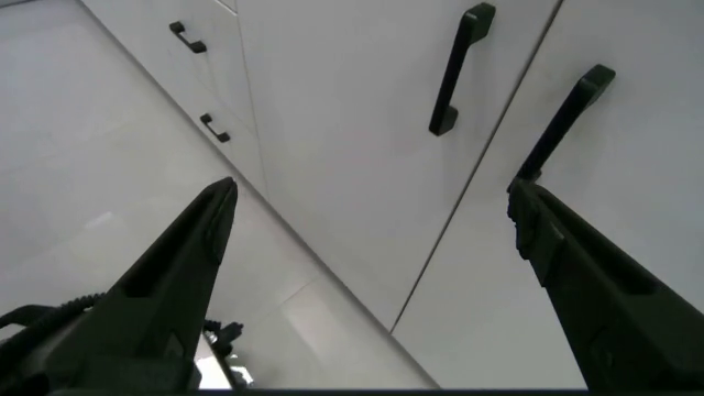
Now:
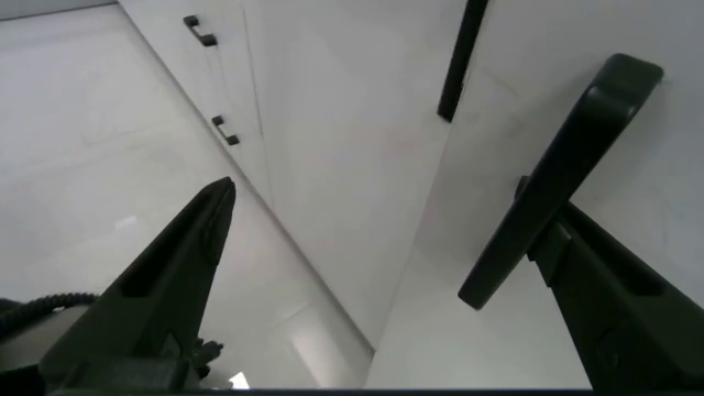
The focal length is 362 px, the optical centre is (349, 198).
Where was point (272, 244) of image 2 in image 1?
[266, 232]
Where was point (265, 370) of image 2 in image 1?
[274, 345]
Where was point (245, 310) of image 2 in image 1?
[251, 294]
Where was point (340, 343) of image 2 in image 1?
[340, 313]
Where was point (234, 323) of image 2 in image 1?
[242, 307]
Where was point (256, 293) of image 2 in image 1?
[259, 278]
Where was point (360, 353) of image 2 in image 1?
[360, 321]
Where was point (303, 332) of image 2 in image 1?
[304, 309]
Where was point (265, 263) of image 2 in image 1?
[263, 250]
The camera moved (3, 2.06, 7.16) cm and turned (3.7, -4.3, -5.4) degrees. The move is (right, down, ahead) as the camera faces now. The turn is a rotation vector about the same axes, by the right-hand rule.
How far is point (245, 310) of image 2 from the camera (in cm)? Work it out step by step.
Match in image 1: (251, 294)
Lens distortion: small
With the camera's turn undone = (251, 294) rotated by (-3.7, 4.3, 5.4) degrees = (268, 309)
Parallax in x = 268 − 245 = 23 px
Pixels from centre = 268 − 349 = -81 px
Depth = (focal length × move right − pixels from centre × move ahead) ÷ parallax = (362 × 3 − (-81) × 7.16) ÷ 23 = (1086 − (-579.96)) ÷ 23 = 1665.96 ÷ 23 = 72.4 cm
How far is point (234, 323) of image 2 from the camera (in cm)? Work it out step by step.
Match in image 1: (242, 307)
Lens distortion: small
With the camera's turn undone = (242, 307) rotated by (-3.7, 4.3, 5.4) degrees = (258, 321)
Parallax in x = 258 − 234 = 24 px
Pixels from centre = 258 − 349 = -91 px
Depth = (focal length × move right − pixels from centre × move ahead) ÷ parallax = (362 × 3 − (-91) × 7.16) ÷ 24 = (1086 − (-651.56)) ÷ 24 = 1737.56 ÷ 24 = 72.4 cm
